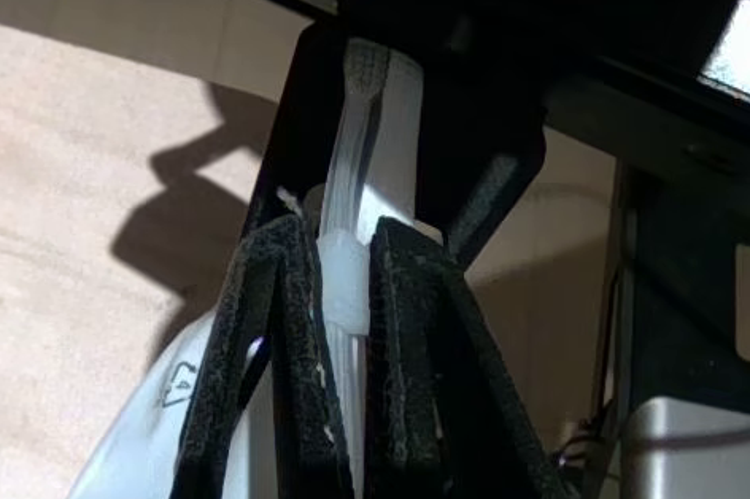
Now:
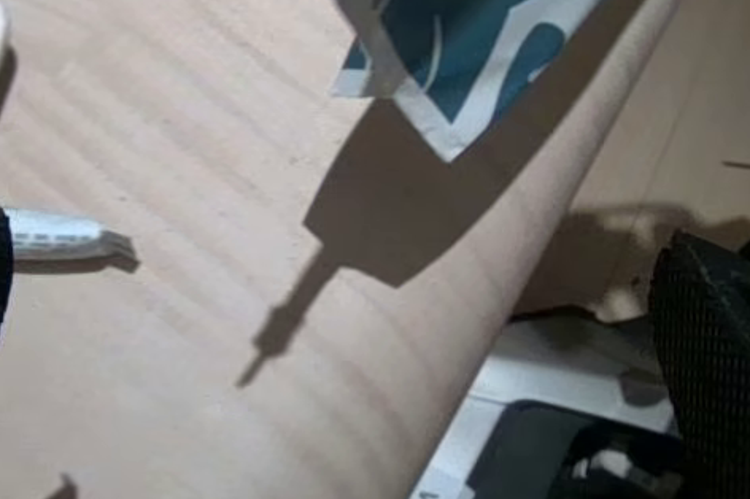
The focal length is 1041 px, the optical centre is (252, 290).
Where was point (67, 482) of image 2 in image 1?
out of view
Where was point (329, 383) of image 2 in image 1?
out of view
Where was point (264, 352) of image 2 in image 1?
out of view
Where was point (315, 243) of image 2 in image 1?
out of view
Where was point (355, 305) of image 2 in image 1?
out of view
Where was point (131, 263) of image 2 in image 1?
out of view
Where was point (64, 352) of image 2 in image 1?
out of view
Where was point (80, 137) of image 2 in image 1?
out of view
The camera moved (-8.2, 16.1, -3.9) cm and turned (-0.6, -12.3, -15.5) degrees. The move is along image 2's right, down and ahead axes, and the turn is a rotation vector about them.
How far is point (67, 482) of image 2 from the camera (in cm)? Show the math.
In image 1: out of view, so can't triangulate
Depth by eye ≈ 23.2 cm
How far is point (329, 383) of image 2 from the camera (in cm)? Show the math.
In image 1: out of view, so can't triangulate
Depth by eye ≈ 24.5 cm
